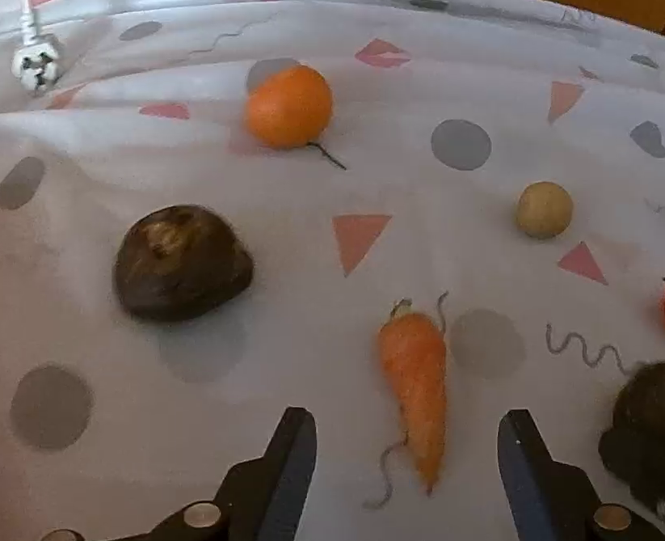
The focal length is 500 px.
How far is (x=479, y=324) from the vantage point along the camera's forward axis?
17.9cm

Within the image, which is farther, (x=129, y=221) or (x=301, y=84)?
(x=301, y=84)

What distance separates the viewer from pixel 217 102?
23.5 centimetres

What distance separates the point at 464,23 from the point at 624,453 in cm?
29.9

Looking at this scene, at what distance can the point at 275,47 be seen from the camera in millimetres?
278

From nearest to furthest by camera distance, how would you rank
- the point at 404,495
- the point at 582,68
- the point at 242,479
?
the point at 242,479, the point at 404,495, the point at 582,68

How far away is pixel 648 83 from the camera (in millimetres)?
307

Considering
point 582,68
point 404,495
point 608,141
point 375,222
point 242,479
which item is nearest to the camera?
point 242,479

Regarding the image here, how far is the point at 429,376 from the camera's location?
14.7cm

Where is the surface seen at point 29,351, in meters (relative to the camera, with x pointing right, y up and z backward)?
(-0.108, -0.027, -0.150)

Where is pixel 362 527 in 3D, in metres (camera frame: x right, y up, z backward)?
(0.007, -0.074, -0.129)

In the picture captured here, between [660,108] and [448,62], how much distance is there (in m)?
0.150

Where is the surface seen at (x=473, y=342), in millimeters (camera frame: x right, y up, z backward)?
(51, -26, -173)

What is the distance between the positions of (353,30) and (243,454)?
268 mm

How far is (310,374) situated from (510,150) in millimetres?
159

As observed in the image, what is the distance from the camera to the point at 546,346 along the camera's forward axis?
175mm

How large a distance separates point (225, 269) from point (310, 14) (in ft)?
0.737

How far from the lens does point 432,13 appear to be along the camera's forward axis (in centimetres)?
31.6

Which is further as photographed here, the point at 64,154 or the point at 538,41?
the point at 538,41

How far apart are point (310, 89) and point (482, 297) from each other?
0.116 m

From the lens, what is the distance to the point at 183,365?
0.156 metres

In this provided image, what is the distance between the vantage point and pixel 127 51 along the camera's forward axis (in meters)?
0.276

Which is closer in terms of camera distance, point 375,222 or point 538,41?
point 375,222
